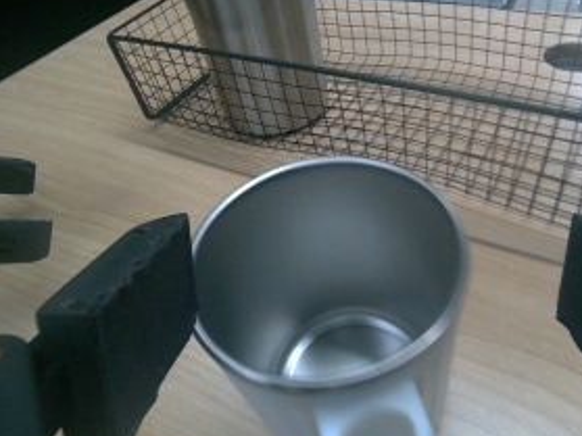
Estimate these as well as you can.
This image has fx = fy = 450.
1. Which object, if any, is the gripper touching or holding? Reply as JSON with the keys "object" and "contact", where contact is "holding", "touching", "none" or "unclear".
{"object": "white mug with a metal interior", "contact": "unclear"}
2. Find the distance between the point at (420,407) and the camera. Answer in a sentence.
It's 132 millimetres away.
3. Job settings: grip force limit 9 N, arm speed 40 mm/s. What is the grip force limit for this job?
9 N
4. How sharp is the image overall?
Slightly soft and grainy
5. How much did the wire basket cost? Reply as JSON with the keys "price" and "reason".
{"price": null, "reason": "The photo can't show what it cost."}
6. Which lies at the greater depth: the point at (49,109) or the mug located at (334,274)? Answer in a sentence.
The point at (49,109) is the more distant one.
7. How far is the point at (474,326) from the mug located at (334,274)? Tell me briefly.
Best guess: 80 millimetres.
